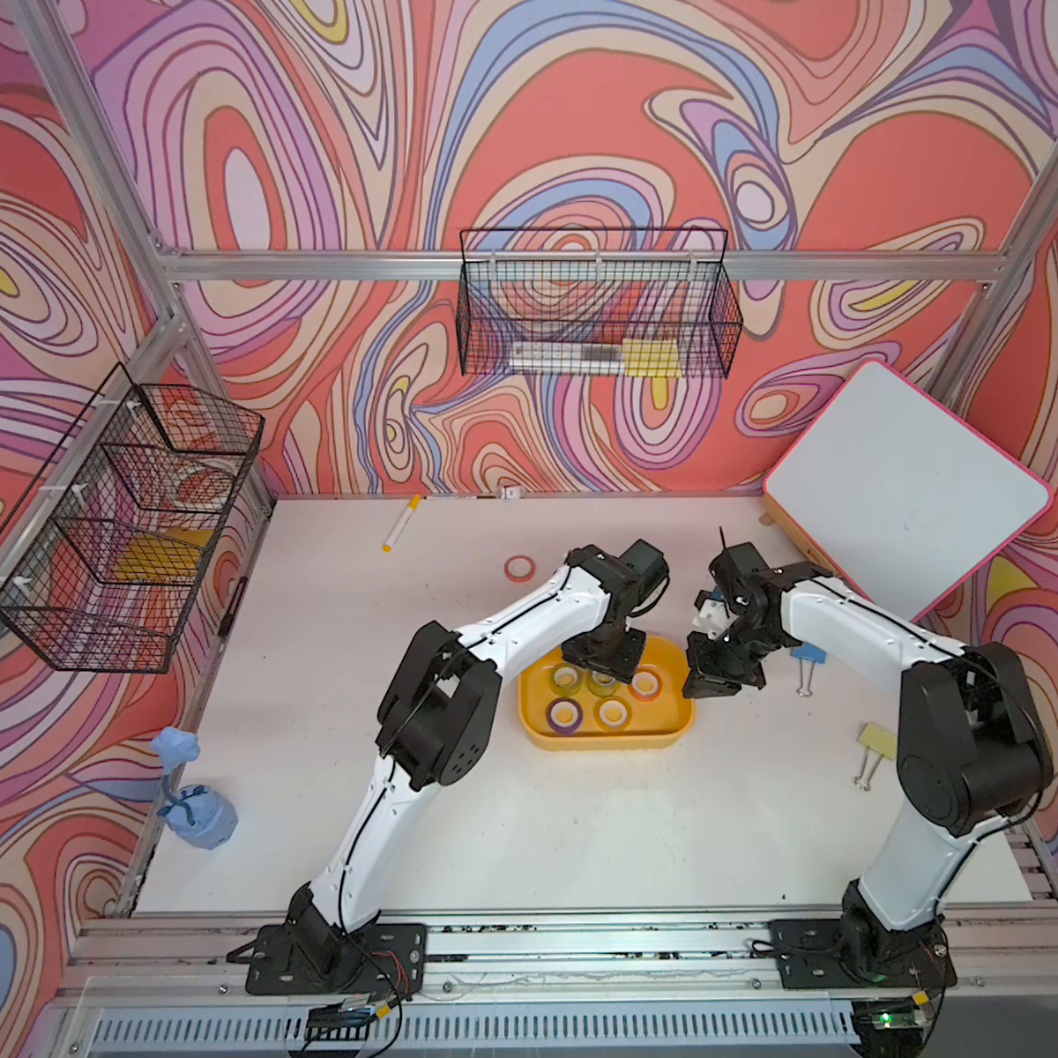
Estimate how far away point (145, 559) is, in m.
0.73
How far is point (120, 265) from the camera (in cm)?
85.2
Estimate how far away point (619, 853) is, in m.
0.83
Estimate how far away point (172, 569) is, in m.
0.74
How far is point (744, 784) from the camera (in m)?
0.89
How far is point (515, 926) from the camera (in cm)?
78.3
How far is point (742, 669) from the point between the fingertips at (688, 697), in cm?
12.6
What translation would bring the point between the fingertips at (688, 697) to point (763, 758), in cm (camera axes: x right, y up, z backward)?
10.8, -8.8, -1.0
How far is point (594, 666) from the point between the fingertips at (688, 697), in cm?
15.2
